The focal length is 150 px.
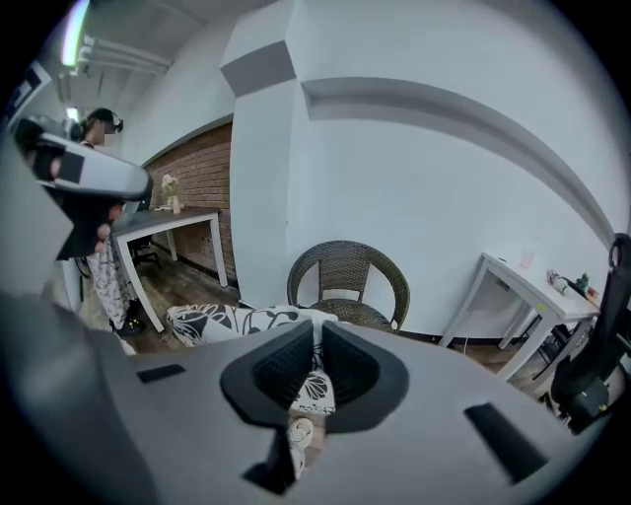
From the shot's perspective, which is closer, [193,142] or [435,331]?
[435,331]

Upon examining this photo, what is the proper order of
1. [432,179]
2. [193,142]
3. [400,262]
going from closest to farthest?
[432,179], [400,262], [193,142]

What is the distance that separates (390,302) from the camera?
83.8 cm

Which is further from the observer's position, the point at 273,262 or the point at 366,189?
the point at 273,262

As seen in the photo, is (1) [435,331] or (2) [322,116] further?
(1) [435,331]

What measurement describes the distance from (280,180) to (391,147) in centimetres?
58.7

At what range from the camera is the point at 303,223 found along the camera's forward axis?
89.7 centimetres

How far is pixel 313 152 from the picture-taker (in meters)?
0.74

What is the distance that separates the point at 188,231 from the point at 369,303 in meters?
1.90

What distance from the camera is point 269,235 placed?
78.6cm

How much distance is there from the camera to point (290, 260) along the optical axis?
850 mm

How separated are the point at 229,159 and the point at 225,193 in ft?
0.89

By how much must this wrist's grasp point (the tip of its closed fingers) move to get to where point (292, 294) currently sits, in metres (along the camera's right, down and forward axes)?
(-0.088, 0.126, 0.465)

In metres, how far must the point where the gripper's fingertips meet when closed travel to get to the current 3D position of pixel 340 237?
0.77

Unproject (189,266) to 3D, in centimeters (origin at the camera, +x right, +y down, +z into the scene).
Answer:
(-159.7, 22.2, 154.3)

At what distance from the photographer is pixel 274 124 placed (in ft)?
1.92

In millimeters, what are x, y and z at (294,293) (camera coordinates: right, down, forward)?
(-91, 183, 598)

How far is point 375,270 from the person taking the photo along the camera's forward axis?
31.77 inches

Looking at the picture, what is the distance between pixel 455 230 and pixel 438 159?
38.8cm

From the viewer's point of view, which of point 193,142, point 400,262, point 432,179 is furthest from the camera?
point 193,142

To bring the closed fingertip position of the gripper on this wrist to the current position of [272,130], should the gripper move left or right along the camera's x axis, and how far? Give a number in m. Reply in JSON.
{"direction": "left", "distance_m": 0.207}

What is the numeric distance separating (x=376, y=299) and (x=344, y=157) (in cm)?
84.0

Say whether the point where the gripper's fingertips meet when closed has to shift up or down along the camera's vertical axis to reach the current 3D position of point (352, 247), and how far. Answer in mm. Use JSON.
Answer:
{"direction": "up", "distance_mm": 65}

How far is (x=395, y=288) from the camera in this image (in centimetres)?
66.2

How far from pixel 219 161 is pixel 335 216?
40.94 inches

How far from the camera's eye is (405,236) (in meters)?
0.74

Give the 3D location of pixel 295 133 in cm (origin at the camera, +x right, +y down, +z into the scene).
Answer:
(-10.1, -55.4, 60.6)
